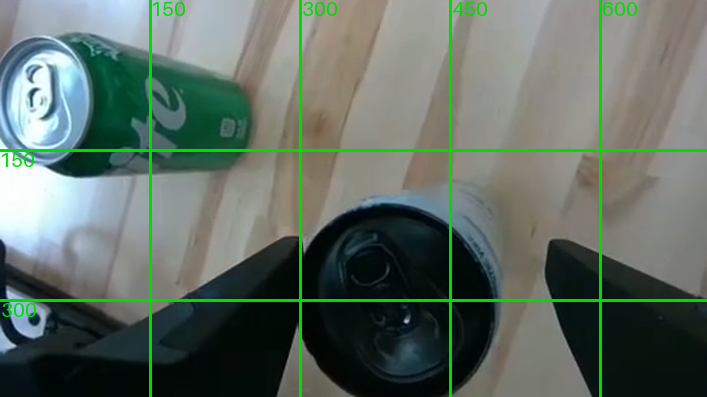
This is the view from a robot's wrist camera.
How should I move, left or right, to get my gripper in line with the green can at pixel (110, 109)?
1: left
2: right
1: left
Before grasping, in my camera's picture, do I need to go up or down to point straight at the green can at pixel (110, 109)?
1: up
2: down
1: up
